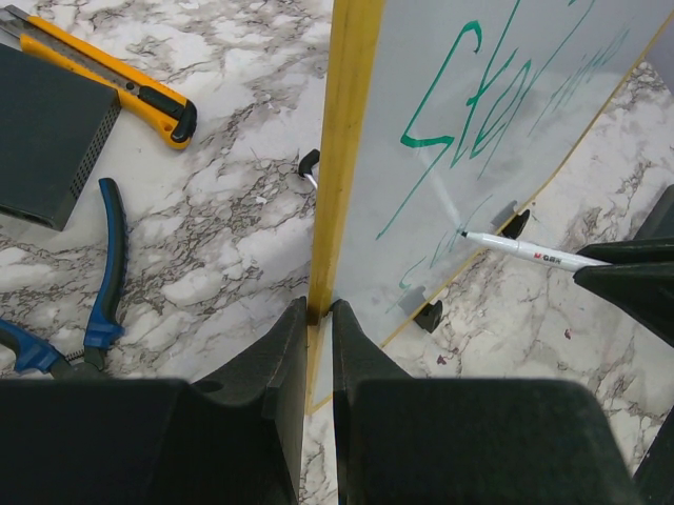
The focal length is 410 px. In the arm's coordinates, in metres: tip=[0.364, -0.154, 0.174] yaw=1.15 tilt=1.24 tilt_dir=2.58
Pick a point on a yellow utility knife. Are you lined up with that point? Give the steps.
Yellow utility knife: at (170, 113)
Going straight down, the gripper lands at: (321, 309)
Error right in the image: about -0.071 m
Error up in the image: about 0.162 m
Image right, in the arm's axes = (cos(yaw), sin(yaw)) = (cos(1.15), sin(1.15)) = (0.408, 0.913)
Image up, in the arm's axes = (-sin(yaw), cos(yaw)) = (-0.913, 0.408)
Move = error right * image right + error up * image up = -0.071 * (0.408, 0.913) + 0.162 * (-0.913, 0.408) = (-0.177, 0.001) m
Target = tip + move = (0.364, -0.154) + (-0.177, 0.001) = (0.187, -0.153) m
Length of the move = sqrt((-0.177)^2 + 0.001^2) = 0.177 m
Lined up (within 0.02 m)? 0.177 >= 0.02, so no
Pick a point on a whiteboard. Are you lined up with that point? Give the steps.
Whiteboard: at (488, 88)
Going straight down, the gripper lands at: (321, 309)
Error right in the image: about 0.028 m
Error up in the image: about 0.053 m
Image right, in the arm's axes = (cos(yaw), sin(yaw)) = (cos(1.15), sin(1.15)) = (0.408, 0.913)
Image up, in the arm's axes = (-sin(yaw), cos(yaw)) = (-0.913, 0.408)
Move = error right * image right + error up * image up = 0.028 * (0.408, 0.913) + 0.053 * (-0.913, 0.408) = (-0.037, 0.047) m
Target = tip + move = (0.364, -0.154) + (-0.037, 0.047) = (0.327, -0.107) m
Length of the move = sqrt((-0.037)^2 + 0.047^2) = 0.060 m
Lined up (within 0.02 m)? 0.060 >= 0.02, so no
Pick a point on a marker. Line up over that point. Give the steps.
Marker: at (534, 253)
Going straight down, the gripper lands at: (321, 309)
Error right in the image: about 0.136 m
Error up in the image: about 0.048 m
Image right, in the arm's axes = (cos(yaw), sin(yaw)) = (cos(1.15), sin(1.15)) = (0.408, 0.913)
Image up, in the arm's axes = (-sin(yaw), cos(yaw)) = (-0.913, 0.408)
Move = error right * image right + error up * image up = 0.136 * (0.408, 0.913) + 0.048 * (-0.913, 0.408) = (0.012, 0.144) m
Target = tip + move = (0.364, -0.154) + (0.012, 0.144) = (0.376, -0.010) m
Length of the move = sqrt(0.012^2 + 0.144^2) = 0.144 m
Lined up before the move (within 0.02 m)? 0.144 >= 0.02, so no
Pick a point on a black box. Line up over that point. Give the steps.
Black box: at (59, 115)
Going straight down, the gripper lands at: (321, 309)
Error right in the image: about -0.134 m
Error up in the image: about 0.141 m
Image right, in the arm's axes = (cos(yaw), sin(yaw)) = (cos(1.15), sin(1.15)) = (0.408, 0.913)
Image up, in the arm's axes = (-sin(yaw), cos(yaw)) = (-0.913, 0.408)
Move = error right * image right + error up * image up = -0.134 * (0.408, 0.913) + 0.141 * (-0.913, 0.408) = (-0.183, -0.065) m
Target = tip + move = (0.364, -0.154) + (-0.183, -0.065) = (0.181, -0.219) m
Length of the move = sqrt((-0.183)^2 + (-0.065)^2) = 0.194 m
Lined up before the move (within 0.02 m)? 0.194 >= 0.02, so no
